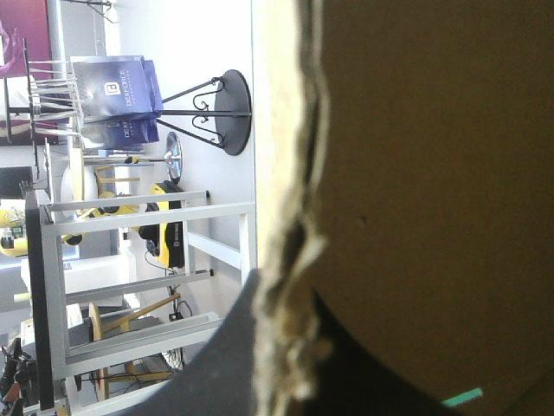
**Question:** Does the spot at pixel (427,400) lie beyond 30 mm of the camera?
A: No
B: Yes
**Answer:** B: Yes

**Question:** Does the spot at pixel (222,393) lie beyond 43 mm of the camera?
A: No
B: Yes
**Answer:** B: Yes

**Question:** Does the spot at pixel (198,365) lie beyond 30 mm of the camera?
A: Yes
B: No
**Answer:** A: Yes

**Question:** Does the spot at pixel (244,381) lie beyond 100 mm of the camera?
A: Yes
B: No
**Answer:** B: No

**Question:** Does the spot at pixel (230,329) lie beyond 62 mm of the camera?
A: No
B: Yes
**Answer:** B: Yes

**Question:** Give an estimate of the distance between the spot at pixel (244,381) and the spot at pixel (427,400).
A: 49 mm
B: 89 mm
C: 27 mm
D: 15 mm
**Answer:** C: 27 mm

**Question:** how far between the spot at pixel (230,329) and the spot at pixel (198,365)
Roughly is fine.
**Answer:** 13 mm.

